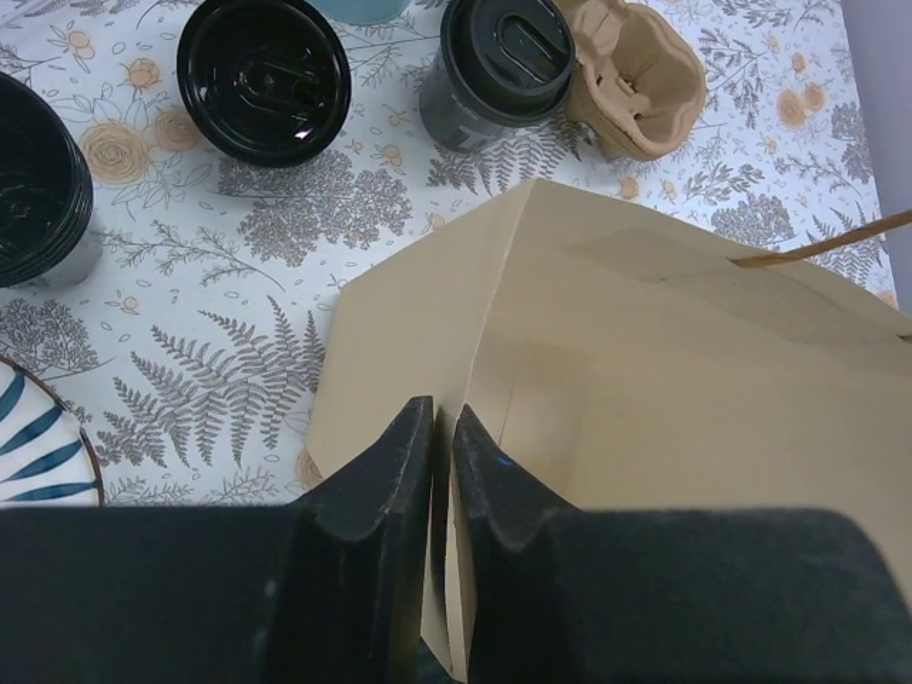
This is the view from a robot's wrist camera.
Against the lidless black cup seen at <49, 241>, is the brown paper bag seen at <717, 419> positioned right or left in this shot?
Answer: right
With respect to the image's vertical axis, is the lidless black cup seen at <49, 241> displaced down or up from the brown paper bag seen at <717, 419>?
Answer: up
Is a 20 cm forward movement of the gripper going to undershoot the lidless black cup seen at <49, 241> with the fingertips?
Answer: nope
